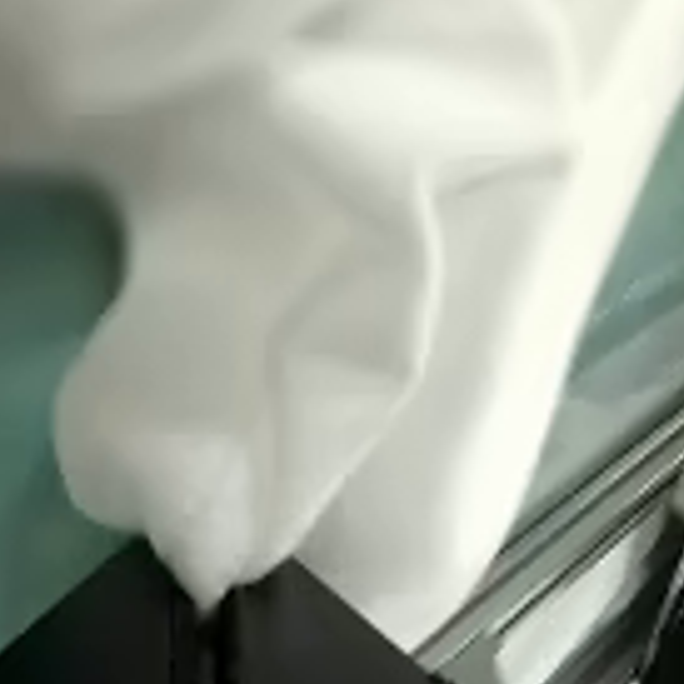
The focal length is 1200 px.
Given pixel x=651, y=621 and pixel x=671, y=257, return the one closer to the camera.
(A) pixel x=671, y=257
(B) pixel x=651, y=621
-> A
Given pixel x=656, y=571 and pixel x=646, y=491, return the one closer to the camera.
(A) pixel x=656, y=571
(B) pixel x=646, y=491
-> B
Given pixel x=646, y=297 and pixel x=651, y=521, return the one closer to the camera.
(A) pixel x=646, y=297
(B) pixel x=651, y=521
-> A
How far away from the viewer does pixel x=656, y=346 sit?
(A) 22.6 inches
(B) 15.0 inches
(C) 9.9 inches
-> B
how far pixel x=651, y=521 from pixel x=656, y=346
(A) 5.8 inches
(B) 3.8 inches
-> B
